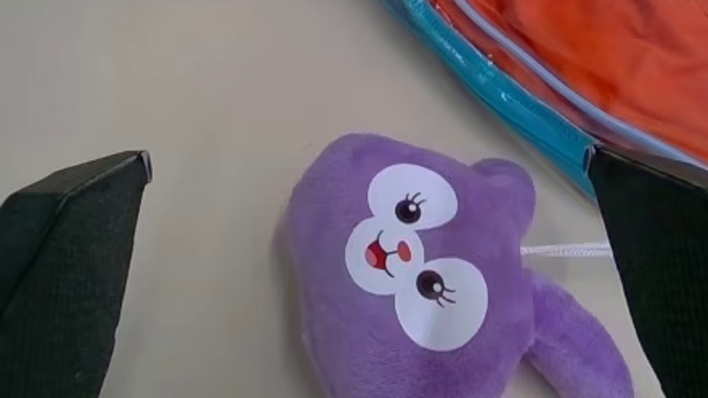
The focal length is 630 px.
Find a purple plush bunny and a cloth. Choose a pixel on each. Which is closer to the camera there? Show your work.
Purple plush bunny: pixel (426, 312), depth ≈ 16.7 cm
Cloth: pixel (683, 36), depth ≈ 27.4 cm
Depths: 16.7 < 27.4
Closer: purple plush bunny
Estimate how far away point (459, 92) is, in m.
0.284
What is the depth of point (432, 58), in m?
0.299
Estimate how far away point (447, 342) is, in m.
0.163
